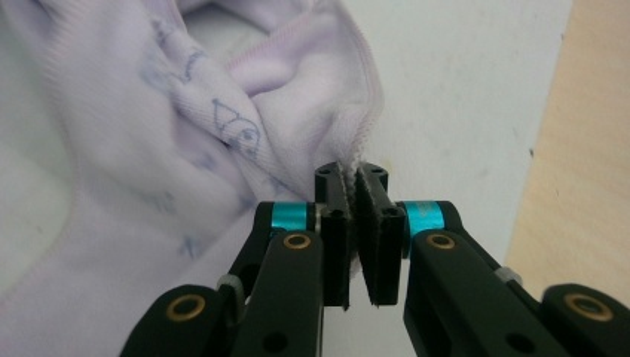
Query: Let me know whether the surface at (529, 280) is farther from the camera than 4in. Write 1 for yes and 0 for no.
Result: 1
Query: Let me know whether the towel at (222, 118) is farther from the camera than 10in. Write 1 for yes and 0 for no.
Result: 0
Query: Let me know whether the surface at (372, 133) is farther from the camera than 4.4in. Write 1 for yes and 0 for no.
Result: 1
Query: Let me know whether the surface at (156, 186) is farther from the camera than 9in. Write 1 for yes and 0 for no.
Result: 0
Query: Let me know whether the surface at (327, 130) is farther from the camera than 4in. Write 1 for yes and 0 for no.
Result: 1
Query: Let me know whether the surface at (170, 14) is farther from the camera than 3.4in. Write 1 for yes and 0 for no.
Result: 1
